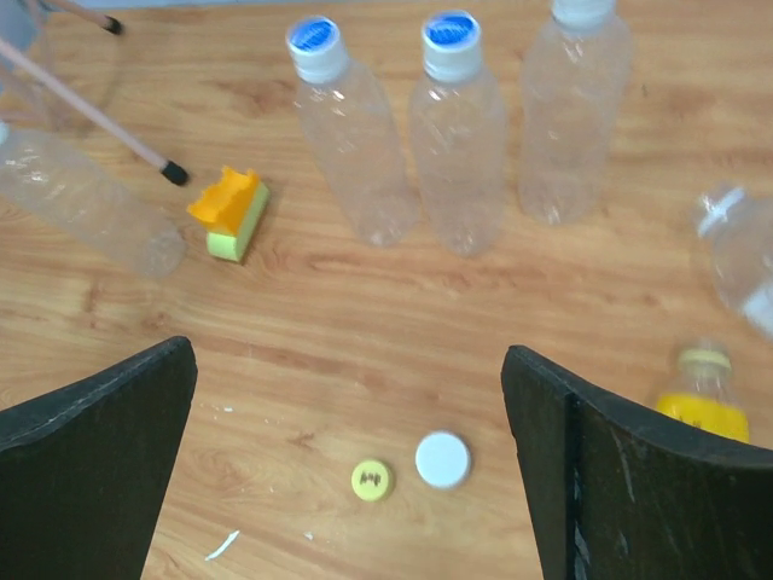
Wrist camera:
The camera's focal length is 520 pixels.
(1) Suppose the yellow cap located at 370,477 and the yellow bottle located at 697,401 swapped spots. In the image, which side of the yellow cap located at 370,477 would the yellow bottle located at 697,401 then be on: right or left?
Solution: left
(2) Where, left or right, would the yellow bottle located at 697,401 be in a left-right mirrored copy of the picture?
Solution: left
